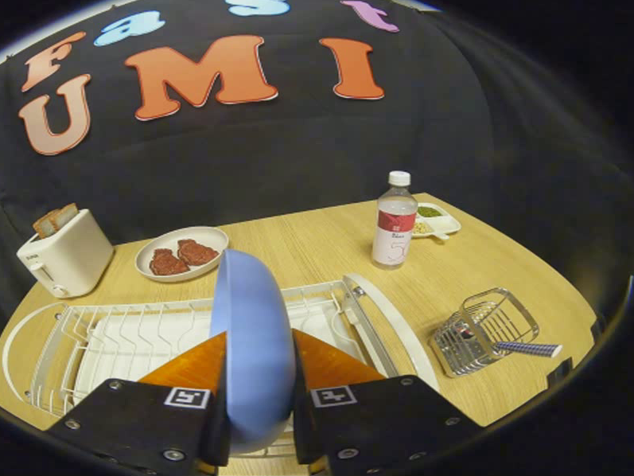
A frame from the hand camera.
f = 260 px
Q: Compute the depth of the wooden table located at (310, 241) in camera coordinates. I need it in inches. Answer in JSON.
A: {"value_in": 20.2}
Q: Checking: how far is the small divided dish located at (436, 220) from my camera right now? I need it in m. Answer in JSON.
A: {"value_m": 0.532}
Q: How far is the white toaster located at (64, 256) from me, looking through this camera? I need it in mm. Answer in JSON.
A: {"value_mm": 284}
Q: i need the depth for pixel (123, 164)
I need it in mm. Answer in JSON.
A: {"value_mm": 470}
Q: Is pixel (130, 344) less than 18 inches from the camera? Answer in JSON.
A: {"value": true}
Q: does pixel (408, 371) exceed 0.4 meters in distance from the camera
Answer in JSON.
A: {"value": false}
